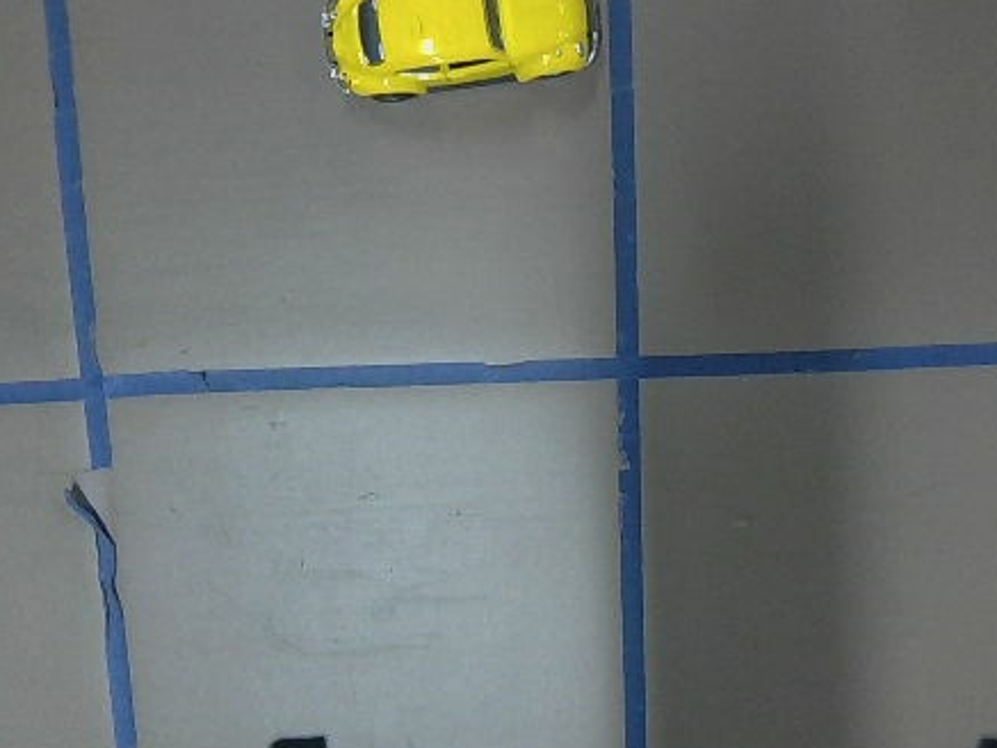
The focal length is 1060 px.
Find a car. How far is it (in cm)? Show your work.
Position in the image: (519, 21)
Edges: (328, 48), (596, 8)
Size in pixels = sqrt((596 - 328)**2 + (48 - 8)**2) = 271 px
Real size ~ 11.3 cm
Distance = focal length * real size / size in pixels = 1060 * 11.3 / 271 = 44.2 cm
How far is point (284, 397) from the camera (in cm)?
47.9
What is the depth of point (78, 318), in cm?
47.5
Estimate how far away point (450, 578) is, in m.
0.491
